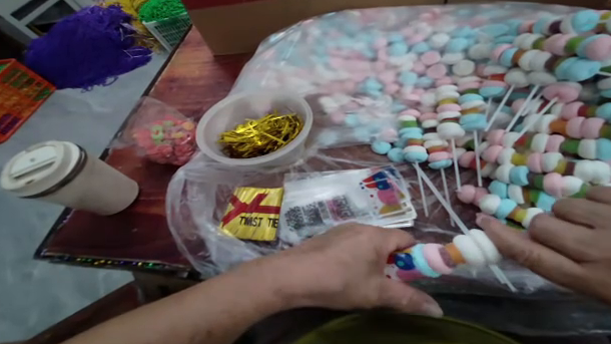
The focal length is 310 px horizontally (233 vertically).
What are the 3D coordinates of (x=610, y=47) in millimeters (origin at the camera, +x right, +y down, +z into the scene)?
(268, -142, 259)

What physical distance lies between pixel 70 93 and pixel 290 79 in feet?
6.692

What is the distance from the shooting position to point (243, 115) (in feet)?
1.625

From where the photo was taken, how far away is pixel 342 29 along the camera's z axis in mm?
445

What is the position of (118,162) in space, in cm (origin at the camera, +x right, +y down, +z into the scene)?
(-32.0, -2.2, 53.7)

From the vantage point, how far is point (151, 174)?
497 millimetres

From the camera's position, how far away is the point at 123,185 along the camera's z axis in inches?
17.37

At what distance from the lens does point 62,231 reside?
47.5cm

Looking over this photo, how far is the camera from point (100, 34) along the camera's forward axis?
1.600 m

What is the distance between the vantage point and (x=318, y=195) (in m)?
0.411

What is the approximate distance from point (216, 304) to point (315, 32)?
18.20 inches

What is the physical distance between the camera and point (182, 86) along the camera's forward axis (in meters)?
0.598

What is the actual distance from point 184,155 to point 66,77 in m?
2.027

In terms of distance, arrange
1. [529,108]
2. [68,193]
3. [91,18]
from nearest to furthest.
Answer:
[529,108] < [68,193] < [91,18]

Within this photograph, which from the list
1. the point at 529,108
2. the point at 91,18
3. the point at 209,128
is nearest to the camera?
the point at 529,108

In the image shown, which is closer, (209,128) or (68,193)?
(68,193)

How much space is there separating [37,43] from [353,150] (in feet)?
8.262

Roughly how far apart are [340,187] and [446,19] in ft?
1.147

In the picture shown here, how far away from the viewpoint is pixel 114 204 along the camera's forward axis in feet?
1.457

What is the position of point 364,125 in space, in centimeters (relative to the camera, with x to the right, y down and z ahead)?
(8.3, -8.6, 43.6)

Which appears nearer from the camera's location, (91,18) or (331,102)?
(331,102)

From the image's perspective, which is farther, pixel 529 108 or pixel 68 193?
pixel 68 193

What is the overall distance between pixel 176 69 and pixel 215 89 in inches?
5.88
